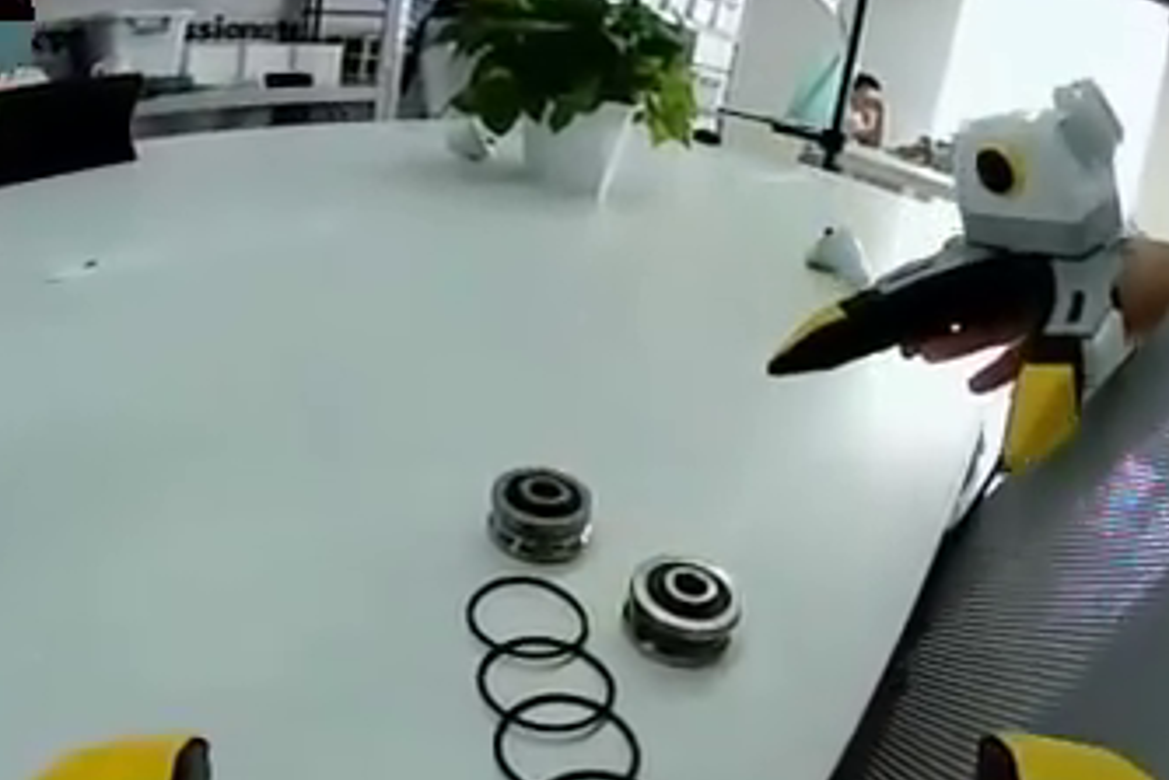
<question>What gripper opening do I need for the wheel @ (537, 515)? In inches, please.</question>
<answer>1.6</answer>
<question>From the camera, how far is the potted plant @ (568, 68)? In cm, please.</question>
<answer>85.6</answer>
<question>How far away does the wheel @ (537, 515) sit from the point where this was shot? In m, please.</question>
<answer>0.279</answer>
